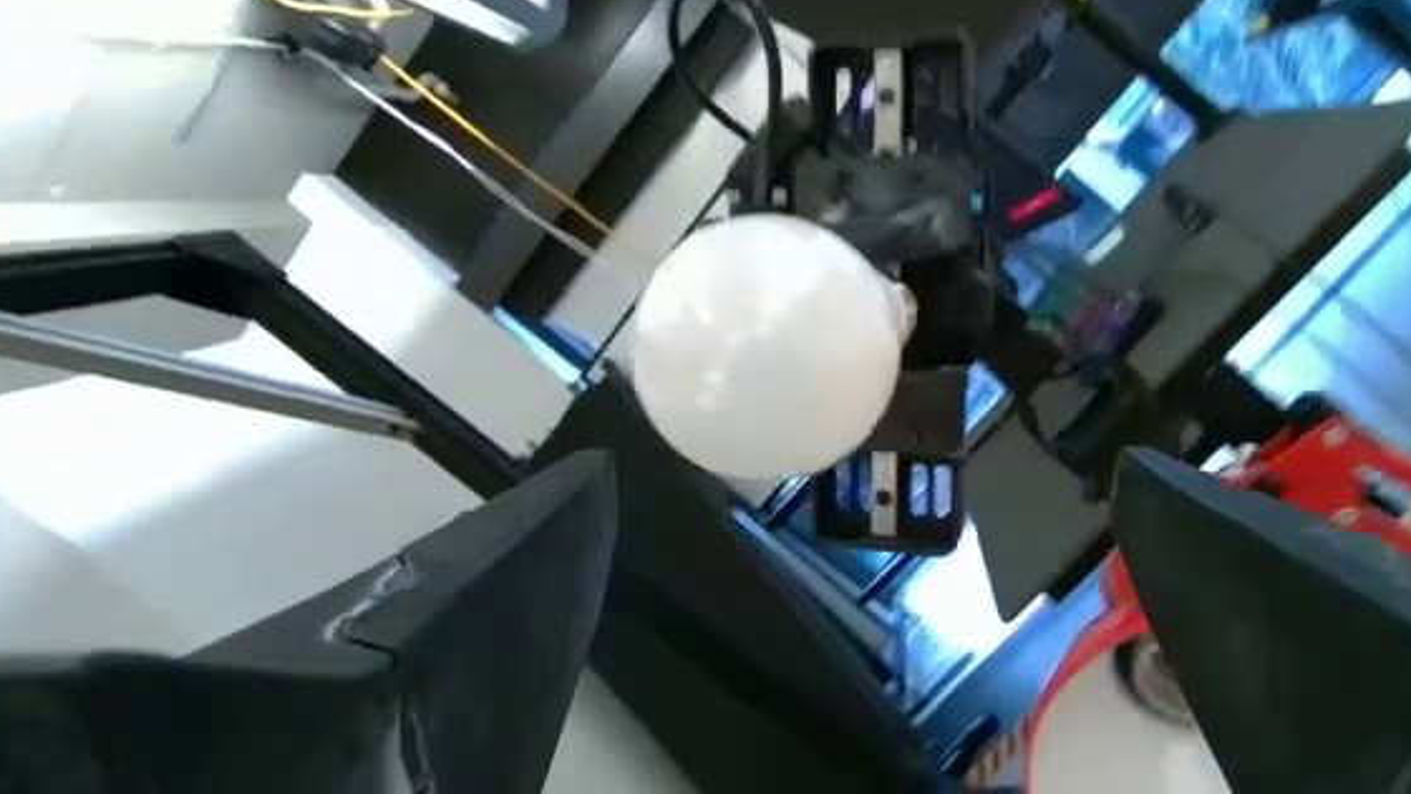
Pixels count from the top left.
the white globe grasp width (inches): 2.2
